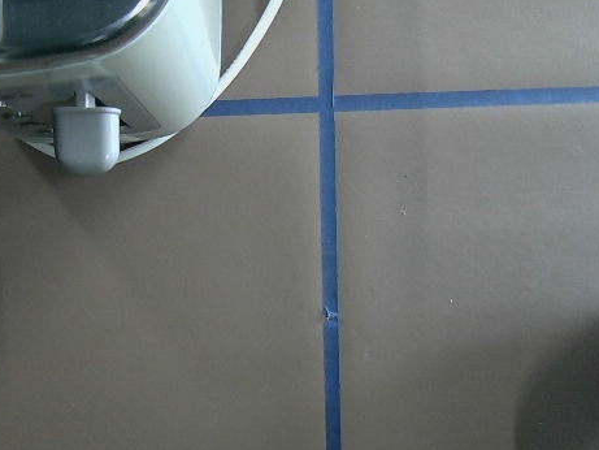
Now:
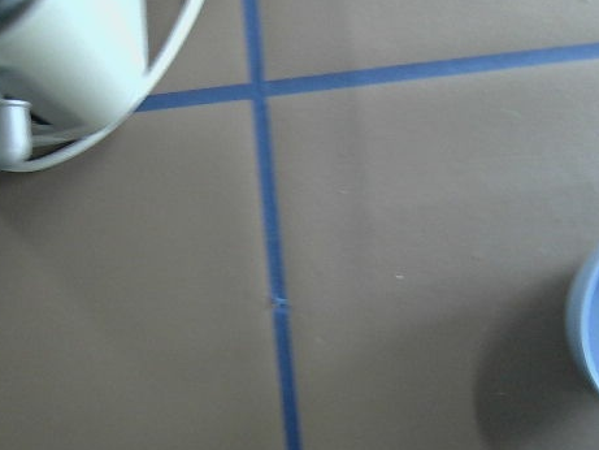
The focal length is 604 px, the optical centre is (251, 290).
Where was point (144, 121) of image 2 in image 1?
[209, 126]
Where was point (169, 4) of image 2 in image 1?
[245, 12]
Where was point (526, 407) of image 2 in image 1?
[566, 439]
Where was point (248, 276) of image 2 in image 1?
[302, 287]
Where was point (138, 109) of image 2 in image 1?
[204, 114]
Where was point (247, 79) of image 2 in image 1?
[316, 93]
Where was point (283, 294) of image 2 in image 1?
[336, 308]
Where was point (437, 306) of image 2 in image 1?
[486, 332]
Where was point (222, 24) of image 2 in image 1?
[297, 37]
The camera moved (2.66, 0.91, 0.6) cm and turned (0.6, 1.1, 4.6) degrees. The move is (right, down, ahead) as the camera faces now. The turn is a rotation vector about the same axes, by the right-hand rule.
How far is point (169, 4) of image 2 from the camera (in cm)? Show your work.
Same point in image 1: (245, 12)
Lens distortion: small
Without the rotation = (245, 12) rotated by (-0.6, -1.1, -4.6) degrees = (212, 21)
Disparity in x = 212 - 169 = 43 px
Pixels from centre = 212 - 251 = -39 px
Depth = (focal length × move right - pixels from centre × move ahead) / disparity = (604 × 2.66 - (-39) × 0.6) / 43 = (1606.64 - (-23.4)) / 43 = 1630.04 / 43 = 37.9 cm
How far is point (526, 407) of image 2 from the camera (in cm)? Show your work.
Same point in image 1: (566, 439)
Lens distortion: small
Without the rotation = (566, 439) rotated by (-0.6, -1.1, -4.6) degrees = (563, 419)
Disparity in x = 563 - 526 = 37 px
Pixels from centre = 563 - 251 = 312 px
Depth = (focal length × move right - pixels from centre × move ahead) / disparity = (604 × 2.66 - 312 × 0.6) / 37 = (1606.64 - 187.2) / 37 = 1419.44 / 37 = 38.4 cm
